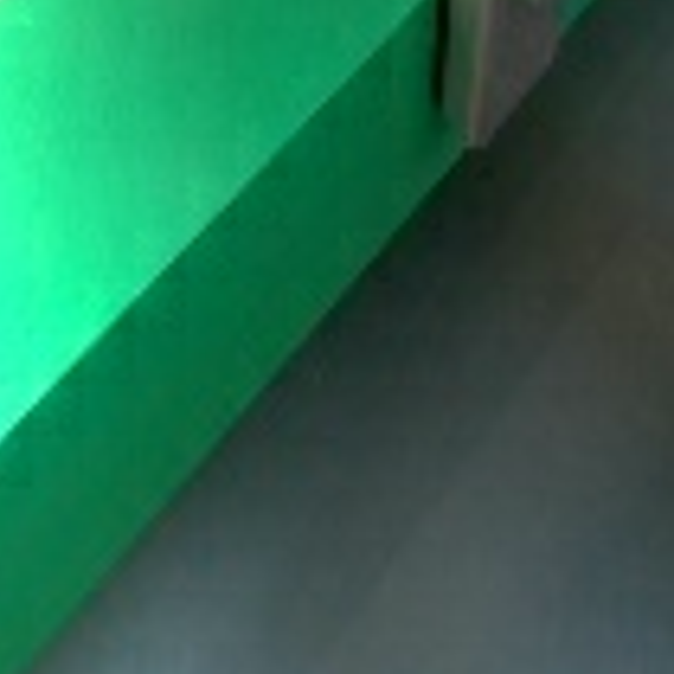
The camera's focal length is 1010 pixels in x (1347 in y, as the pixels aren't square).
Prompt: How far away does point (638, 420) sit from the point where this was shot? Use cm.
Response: about 14.0 centimetres

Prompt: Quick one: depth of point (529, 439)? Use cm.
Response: about 13.8 centimetres

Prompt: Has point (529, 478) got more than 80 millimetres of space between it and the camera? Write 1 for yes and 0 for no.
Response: 1

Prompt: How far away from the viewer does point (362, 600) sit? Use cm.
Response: about 12.9 centimetres

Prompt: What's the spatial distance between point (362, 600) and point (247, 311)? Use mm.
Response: about 31 millimetres

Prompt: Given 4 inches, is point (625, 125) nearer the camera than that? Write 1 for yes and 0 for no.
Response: 0

